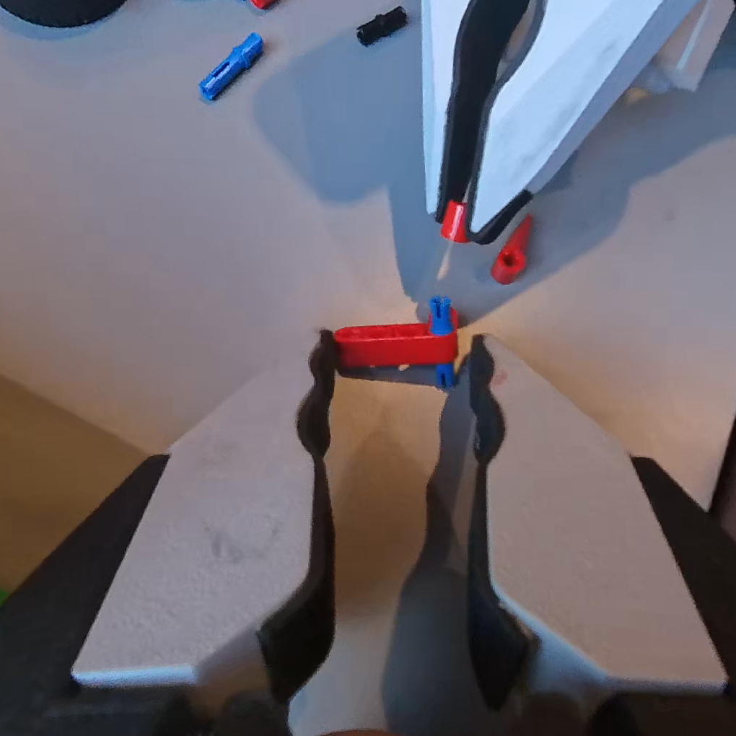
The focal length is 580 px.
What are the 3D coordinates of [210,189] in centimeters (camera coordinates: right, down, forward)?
(-4.3, -4.9, 16.9)

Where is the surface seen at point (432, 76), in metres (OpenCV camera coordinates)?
(0.015, -0.063, 0.130)

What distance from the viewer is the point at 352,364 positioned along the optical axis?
0.15m

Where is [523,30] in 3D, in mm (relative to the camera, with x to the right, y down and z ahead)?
(38, -81, 142)

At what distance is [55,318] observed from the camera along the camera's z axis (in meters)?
0.16

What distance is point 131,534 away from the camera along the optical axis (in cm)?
8.1

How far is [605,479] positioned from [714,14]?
0.377 feet

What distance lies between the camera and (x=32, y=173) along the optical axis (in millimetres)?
169

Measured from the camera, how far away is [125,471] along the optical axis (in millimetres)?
147

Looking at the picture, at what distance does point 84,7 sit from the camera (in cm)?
17.8

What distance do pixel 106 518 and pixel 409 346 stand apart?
8.2cm

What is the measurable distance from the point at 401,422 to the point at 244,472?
67 millimetres

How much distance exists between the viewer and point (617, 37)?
0.348ft

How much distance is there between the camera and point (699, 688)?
0.06m

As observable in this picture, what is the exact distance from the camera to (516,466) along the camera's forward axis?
89 millimetres

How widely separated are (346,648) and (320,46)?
0.562 ft
